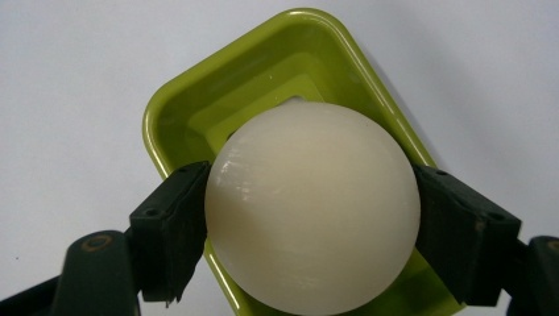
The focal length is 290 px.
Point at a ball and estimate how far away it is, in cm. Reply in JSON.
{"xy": [313, 195], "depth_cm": 7.7}
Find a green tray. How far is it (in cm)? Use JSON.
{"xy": [295, 58], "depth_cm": 12.9}
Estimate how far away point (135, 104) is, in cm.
15.3
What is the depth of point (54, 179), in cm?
15.5
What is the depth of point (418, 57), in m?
0.140
